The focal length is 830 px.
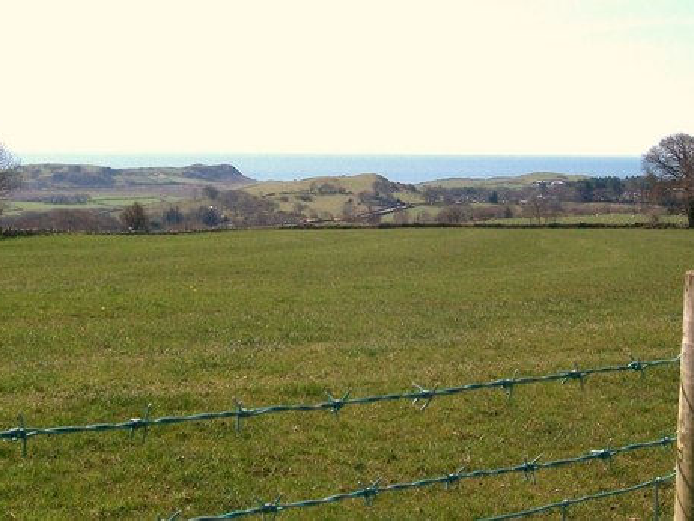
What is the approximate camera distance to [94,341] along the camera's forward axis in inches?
722

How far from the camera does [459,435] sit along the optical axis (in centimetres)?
1073

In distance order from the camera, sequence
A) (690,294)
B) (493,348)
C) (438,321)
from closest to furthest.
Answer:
(690,294) → (493,348) → (438,321)

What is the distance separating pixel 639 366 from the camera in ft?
23.4

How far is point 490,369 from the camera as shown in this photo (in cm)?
1487

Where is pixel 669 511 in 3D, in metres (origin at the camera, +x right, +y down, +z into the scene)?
(3.23, 2.52, 8.37)

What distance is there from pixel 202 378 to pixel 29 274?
2521 cm

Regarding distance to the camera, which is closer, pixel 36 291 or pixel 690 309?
pixel 690 309

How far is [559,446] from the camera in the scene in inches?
416

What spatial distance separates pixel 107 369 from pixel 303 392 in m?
3.90

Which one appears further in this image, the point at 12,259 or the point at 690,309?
the point at 12,259

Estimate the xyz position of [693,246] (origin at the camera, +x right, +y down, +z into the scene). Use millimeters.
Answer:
(22533, -930, 54373)

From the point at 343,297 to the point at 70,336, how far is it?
10.7 m

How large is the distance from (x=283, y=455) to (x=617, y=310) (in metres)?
17.6

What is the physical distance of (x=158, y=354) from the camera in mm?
16621

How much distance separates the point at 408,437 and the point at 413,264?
31536 millimetres

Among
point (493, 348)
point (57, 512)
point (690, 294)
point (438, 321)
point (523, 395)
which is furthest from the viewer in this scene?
point (438, 321)

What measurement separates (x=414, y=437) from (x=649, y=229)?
73.3 metres

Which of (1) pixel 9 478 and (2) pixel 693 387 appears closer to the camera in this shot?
(2) pixel 693 387

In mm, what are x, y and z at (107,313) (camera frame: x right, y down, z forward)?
(-6617, 1478, 22714)

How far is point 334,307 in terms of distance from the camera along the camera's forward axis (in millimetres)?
24764

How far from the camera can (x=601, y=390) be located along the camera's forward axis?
43.7ft

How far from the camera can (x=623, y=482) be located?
9.24 meters
